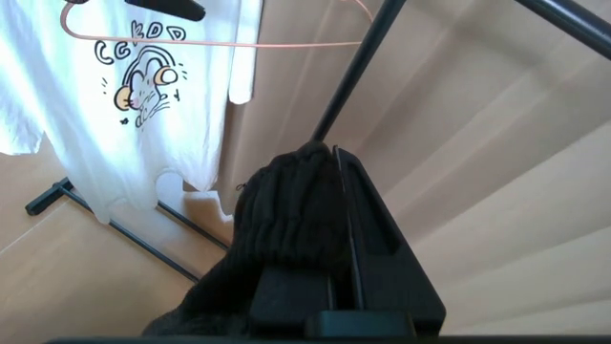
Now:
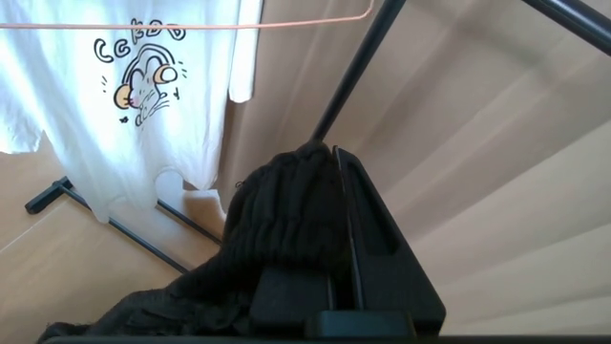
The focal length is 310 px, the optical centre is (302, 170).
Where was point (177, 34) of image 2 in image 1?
[177, 36]
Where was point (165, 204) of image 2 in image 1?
[165, 205]
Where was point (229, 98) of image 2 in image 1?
[229, 100]
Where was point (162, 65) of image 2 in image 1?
[163, 67]
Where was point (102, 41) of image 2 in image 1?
[103, 43]
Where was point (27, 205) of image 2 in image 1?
[27, 207]
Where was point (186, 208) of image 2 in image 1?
[186, 210]
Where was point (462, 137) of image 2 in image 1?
[461, 138]
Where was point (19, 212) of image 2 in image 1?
[19, 213]
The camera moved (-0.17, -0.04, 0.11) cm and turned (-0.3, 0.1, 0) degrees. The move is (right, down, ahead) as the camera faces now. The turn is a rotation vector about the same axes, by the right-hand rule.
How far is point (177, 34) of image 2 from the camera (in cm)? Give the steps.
Same point in image 1: (177, 36)
Lens distortion: small
Corrected for the turn = (177, 36) rotated by (0.3, -0.1, 0) degrees = (176, 34)
Shift in x = 176 - 177 = -1 px, too small to triangulate
Depth by eye ~ 56.7 cm
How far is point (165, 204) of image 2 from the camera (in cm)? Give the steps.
Same point in image 1: (165, 205)
Lens distortion: small
Corrected for the turn = (165, 205) rotated by (0.3, -0.1, 0) degrees = (164, 203)
Shift in x = 164 - 165 = -1 px, too small to triangulate
Depth by eye ~ 122.4 cm
